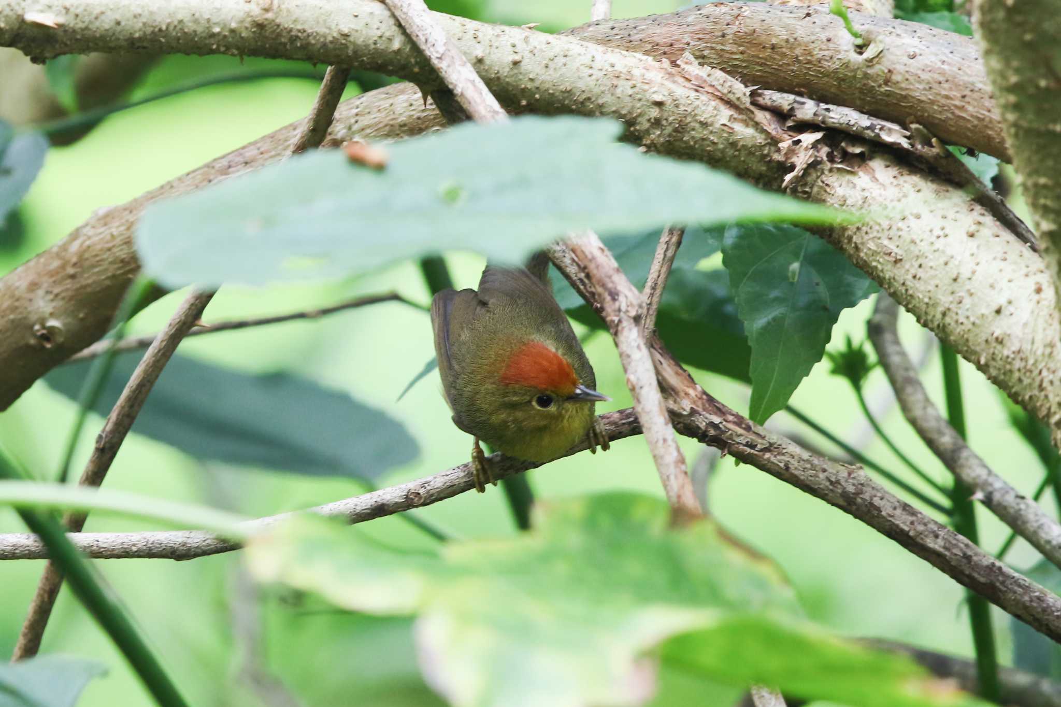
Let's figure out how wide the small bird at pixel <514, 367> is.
roughly 4.0 cm

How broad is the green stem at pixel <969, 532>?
It measures about 0.4 cm.

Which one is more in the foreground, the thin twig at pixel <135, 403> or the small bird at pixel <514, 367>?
The thin twig, it seems.

